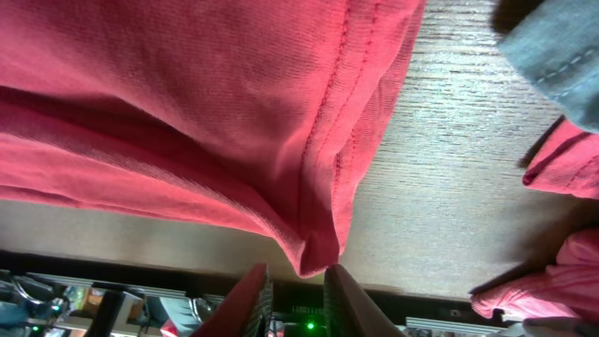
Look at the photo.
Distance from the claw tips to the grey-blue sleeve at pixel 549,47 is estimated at 89 millimeters.
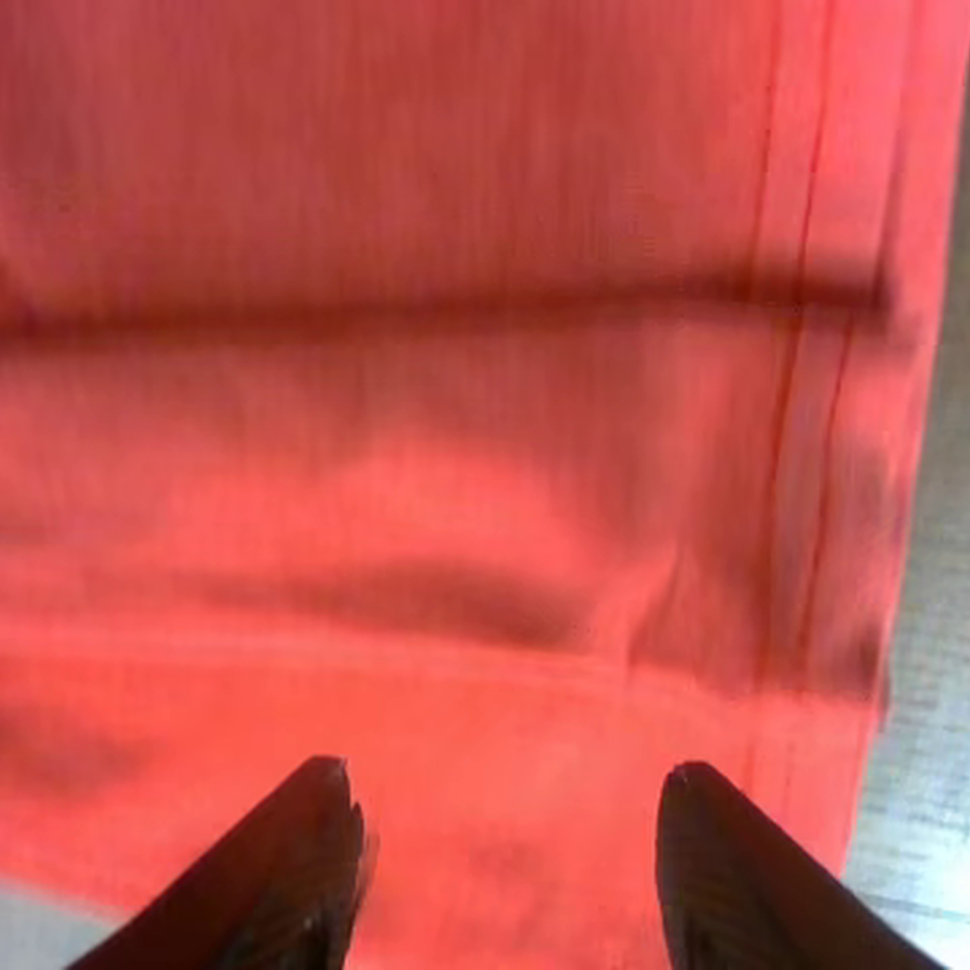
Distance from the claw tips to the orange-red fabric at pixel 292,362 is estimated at 78 millimeters.
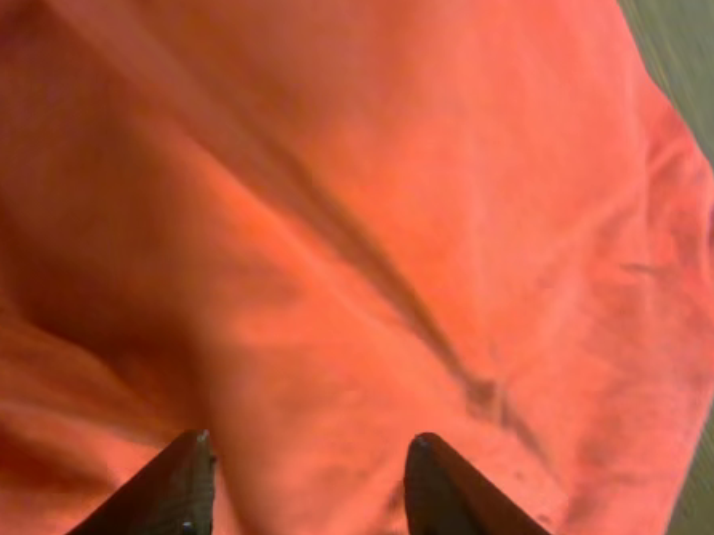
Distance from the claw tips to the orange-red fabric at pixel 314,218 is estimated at 71 millimeters.
